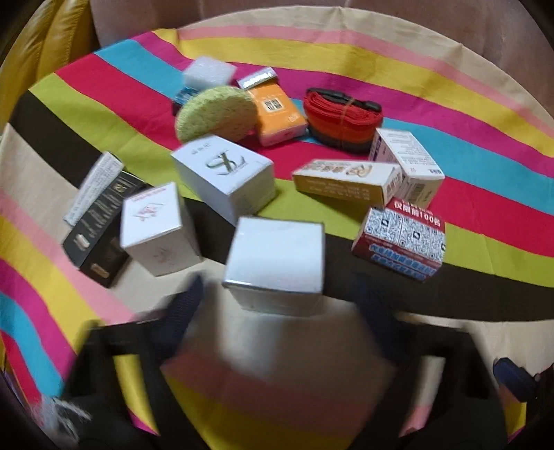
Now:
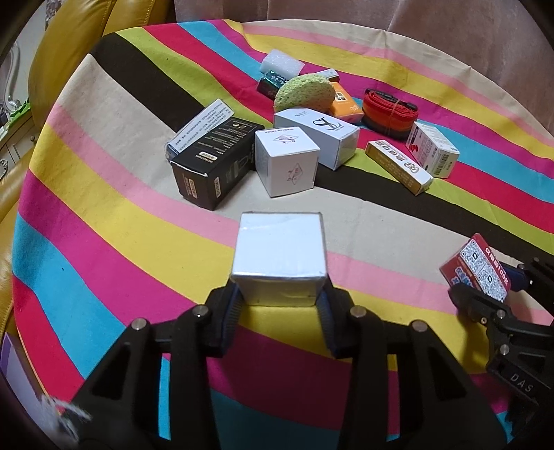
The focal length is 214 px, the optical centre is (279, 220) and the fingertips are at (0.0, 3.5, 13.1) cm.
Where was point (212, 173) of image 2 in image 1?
[86, 263]
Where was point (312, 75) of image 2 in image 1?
[214, 91]
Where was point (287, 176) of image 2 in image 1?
[156, 260]
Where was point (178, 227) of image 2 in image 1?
[84, 304]
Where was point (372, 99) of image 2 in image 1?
[312, 104]
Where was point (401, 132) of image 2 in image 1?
[359, 144]
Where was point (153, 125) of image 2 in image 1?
[64, 188]
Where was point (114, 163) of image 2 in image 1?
[41, 231]
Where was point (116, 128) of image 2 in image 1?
[37, 195]
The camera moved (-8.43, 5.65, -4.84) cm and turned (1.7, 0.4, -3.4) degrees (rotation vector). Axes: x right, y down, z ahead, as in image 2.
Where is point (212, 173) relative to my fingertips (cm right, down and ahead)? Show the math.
Match in image 1: (86, 263)
Lens distortion: too large to triangulate
Depth by eye ~ 14.7 cm
Right of the camera ~ -4.8 cm
Down from the camera ~ -3.3 cm
Offset = (right, down, depth) - fingertips = (-4.8, -3.3, 14.7) - (0.0, 3.5, 13.1) = (-4.8, -6.8, 1.6) cm
If I closed now, would that point be between the fingertips? no
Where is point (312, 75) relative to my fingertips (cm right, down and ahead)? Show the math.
Match in image 1: (214, 91)
Lens distortion: too large to triangulate
Depth by eye ~ 20.2 cm
Right of the camera ~ 3.8 cm
Down from the camera ~ -16.6 cm
Offset = (right, down, depth) - fingertips = (3.8, -16.6, 20.2) - (0.0, 3.5, 13.1) = (3.8, -20.1, 7.1) cm
If I closed now, would that point be between the fingertips? no
